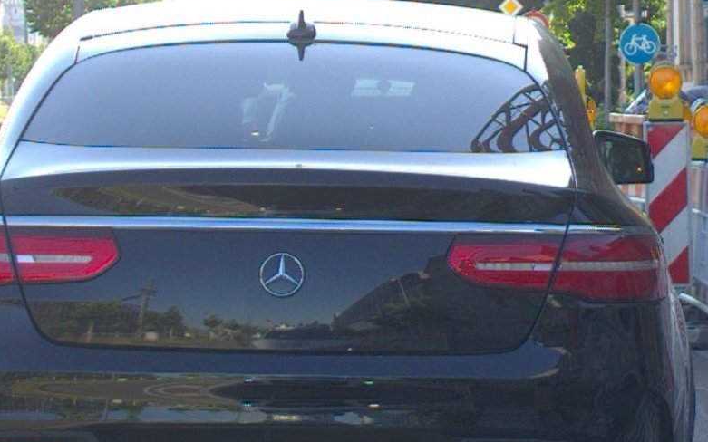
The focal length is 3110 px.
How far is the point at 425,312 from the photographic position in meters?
6.98

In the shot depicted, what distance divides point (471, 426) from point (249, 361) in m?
0.53

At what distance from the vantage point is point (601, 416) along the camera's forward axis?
277 inches

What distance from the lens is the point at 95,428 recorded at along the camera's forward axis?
7071 mm

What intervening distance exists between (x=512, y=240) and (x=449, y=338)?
0.92 feet

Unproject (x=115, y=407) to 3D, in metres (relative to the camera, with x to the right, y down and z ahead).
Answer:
(-0.54, 0.42, 7.10)

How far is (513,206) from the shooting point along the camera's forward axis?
7.08 meters

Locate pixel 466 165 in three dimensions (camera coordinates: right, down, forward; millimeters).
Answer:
(263, -129, 7238)

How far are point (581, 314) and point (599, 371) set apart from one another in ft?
0.57

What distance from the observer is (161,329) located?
7060 millimetres

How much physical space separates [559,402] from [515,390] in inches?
4.8

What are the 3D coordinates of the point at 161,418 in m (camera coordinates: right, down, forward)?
(-0.43, 0.44, 7.07)

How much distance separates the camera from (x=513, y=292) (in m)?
7.07

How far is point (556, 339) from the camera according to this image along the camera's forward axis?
713cm

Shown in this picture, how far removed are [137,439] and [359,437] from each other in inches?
20.2

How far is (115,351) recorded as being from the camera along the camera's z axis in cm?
706

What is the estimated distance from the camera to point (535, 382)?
7.10 metres

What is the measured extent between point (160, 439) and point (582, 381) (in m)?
0.98
